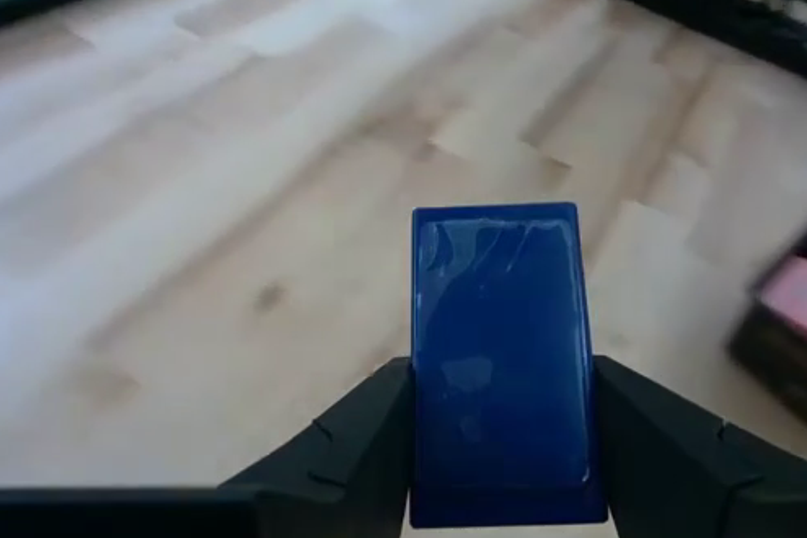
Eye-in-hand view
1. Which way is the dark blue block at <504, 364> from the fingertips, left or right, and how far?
0.002 m left
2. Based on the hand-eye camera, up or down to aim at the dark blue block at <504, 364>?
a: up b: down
a: up
